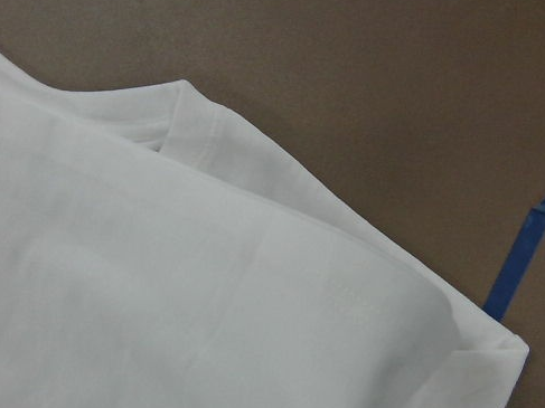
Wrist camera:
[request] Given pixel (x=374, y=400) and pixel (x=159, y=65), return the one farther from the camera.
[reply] pixel (x=159, y=65)
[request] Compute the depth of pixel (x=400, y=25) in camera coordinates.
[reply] 25.2 cm
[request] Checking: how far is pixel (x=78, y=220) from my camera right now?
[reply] 20.2 cm
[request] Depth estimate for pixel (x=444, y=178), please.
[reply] 24.1 cm
